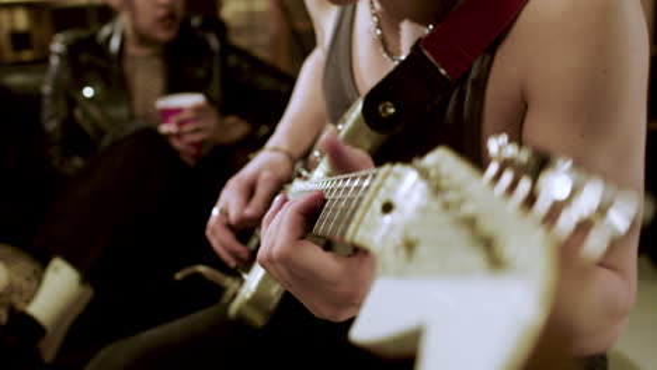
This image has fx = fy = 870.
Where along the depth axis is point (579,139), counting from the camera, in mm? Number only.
845
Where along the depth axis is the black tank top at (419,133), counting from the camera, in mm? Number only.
1008
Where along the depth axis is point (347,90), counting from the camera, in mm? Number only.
1114
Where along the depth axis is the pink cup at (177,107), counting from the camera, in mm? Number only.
1415
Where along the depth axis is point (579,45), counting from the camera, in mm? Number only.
840
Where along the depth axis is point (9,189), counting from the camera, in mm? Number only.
2059
